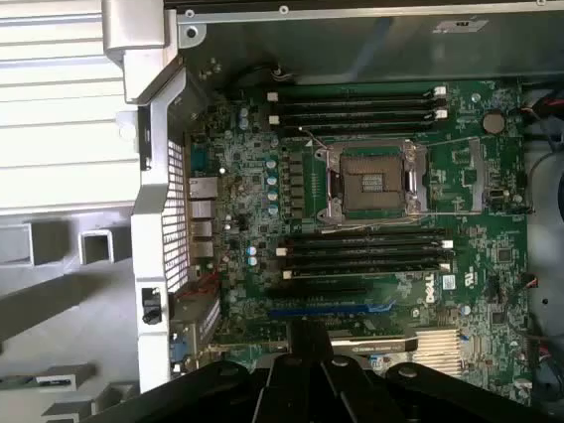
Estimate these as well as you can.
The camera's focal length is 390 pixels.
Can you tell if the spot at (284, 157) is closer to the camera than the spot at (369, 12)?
Nope
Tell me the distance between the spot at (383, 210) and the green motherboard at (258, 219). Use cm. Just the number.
11.4
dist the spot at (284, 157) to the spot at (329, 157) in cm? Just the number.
4.0
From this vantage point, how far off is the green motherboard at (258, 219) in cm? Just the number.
35.8
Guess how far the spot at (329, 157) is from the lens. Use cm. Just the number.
35.3
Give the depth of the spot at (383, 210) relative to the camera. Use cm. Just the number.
35.7
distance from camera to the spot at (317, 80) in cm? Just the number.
35.6
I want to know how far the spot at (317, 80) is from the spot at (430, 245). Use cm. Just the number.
18.2
